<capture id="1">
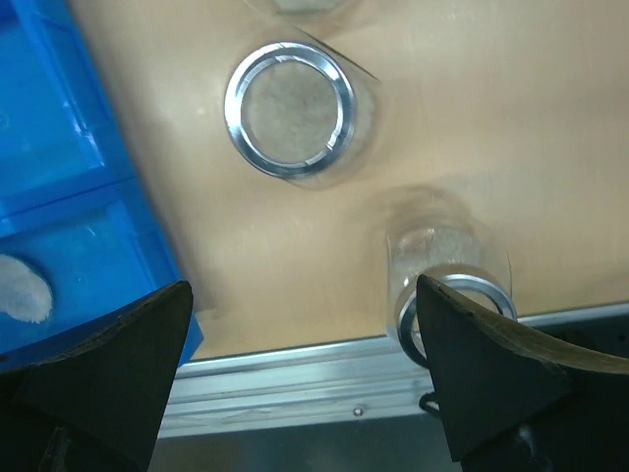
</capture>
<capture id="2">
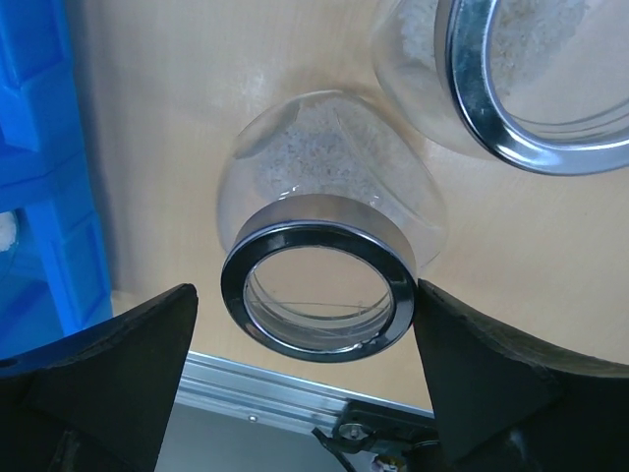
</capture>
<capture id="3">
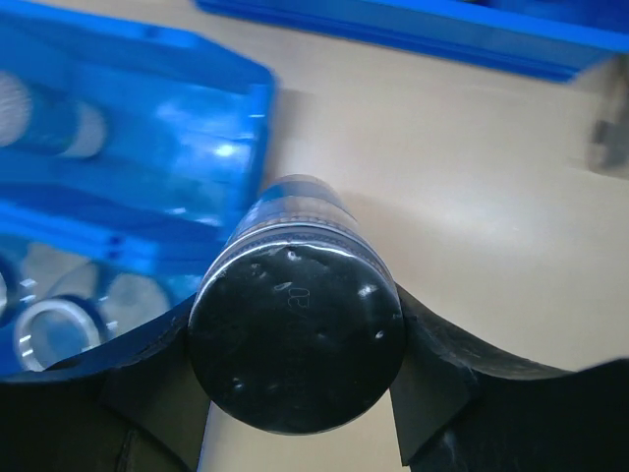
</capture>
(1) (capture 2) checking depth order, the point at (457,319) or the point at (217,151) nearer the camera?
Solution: the point at (457,319)
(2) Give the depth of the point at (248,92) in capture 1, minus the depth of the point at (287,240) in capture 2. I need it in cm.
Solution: 8.1cm
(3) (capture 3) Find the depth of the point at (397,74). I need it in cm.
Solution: around 32.5cm
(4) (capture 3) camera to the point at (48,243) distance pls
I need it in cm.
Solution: around 26.8cm
